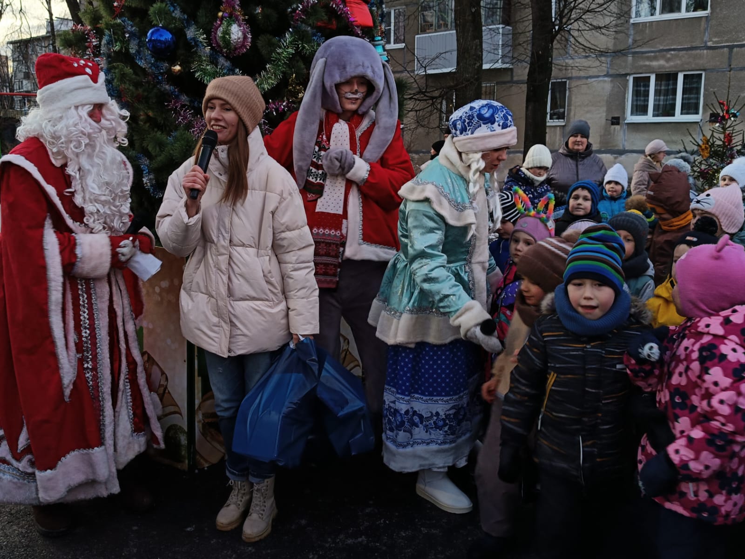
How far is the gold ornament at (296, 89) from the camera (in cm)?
407.4
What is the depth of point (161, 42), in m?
3.66
